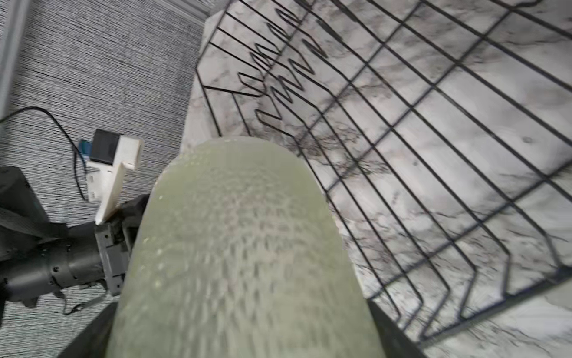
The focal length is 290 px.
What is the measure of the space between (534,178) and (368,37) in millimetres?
221

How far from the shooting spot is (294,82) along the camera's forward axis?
1.521ft

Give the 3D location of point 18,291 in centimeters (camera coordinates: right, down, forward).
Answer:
(-25.6, 10.2, 25.1)

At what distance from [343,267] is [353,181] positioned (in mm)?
298

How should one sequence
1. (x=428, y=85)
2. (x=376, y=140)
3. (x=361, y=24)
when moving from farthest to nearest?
(x=361, y=24)
(x=376, y=140)
(x=428, y=85)

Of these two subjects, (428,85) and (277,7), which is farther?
(277,7)

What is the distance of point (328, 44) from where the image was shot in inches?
16.70

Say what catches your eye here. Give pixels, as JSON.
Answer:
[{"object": "pale green tumbler", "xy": [237, 246]}]

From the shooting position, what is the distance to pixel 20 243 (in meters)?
0.234

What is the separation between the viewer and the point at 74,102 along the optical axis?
60.0 centimetres

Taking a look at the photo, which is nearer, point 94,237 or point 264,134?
point 94,237

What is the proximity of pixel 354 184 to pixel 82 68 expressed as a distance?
2.132ft

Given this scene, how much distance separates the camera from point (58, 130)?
0.584 metres

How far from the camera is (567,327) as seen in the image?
0.804 feet

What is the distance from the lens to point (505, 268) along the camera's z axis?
270 millimetres

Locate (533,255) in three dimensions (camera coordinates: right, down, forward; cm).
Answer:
(18.3, 5.2, 25.9)

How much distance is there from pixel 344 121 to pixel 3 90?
2.165ft

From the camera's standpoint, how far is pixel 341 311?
7.0cm
